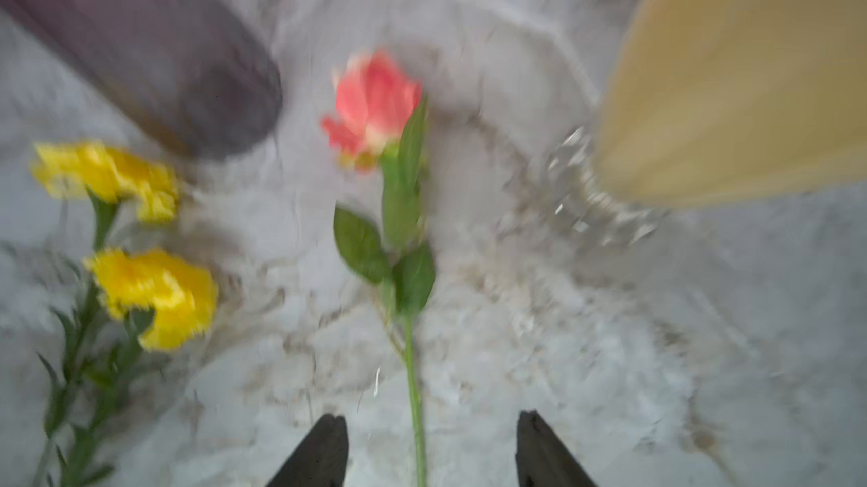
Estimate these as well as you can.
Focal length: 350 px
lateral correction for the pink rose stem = left
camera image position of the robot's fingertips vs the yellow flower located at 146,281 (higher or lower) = lower
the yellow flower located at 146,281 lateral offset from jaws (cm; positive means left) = +17
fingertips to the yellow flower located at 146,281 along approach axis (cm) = 11
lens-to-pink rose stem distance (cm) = 23
